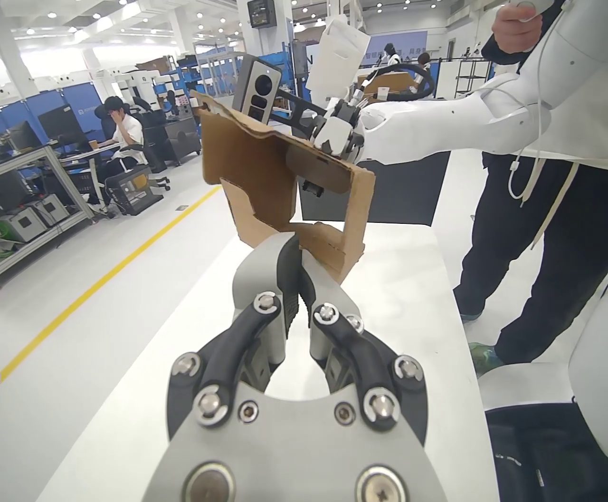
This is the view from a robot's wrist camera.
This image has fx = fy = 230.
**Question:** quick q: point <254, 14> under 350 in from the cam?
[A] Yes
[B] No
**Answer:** [A]

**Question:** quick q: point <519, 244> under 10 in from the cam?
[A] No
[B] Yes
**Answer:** [A]

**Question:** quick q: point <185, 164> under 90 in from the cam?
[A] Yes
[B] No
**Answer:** [B]

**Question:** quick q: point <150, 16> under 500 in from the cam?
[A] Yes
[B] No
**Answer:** [A]

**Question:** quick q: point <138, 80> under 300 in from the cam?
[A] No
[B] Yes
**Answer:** [B]

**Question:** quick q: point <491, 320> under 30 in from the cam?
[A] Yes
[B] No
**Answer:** [B]

